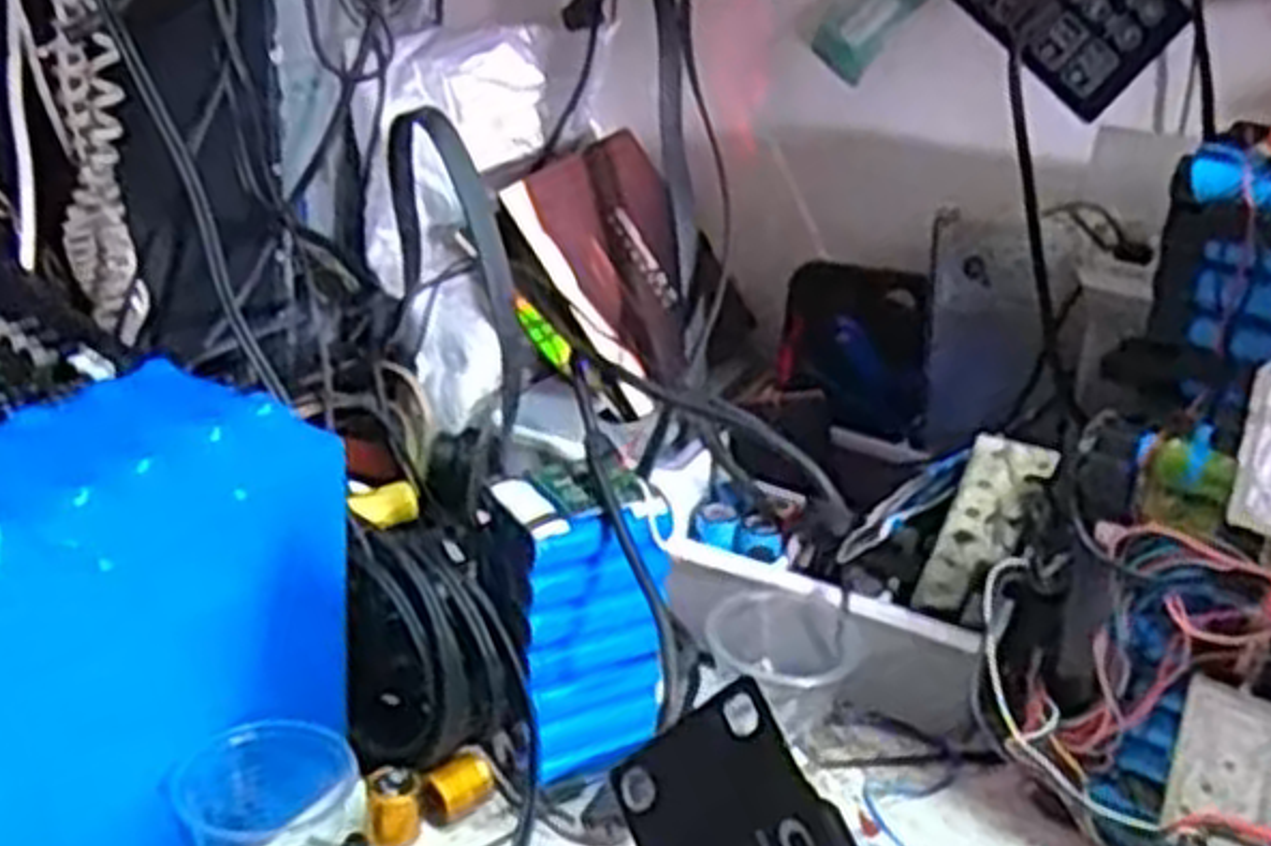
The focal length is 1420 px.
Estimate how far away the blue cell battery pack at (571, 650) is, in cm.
61.1
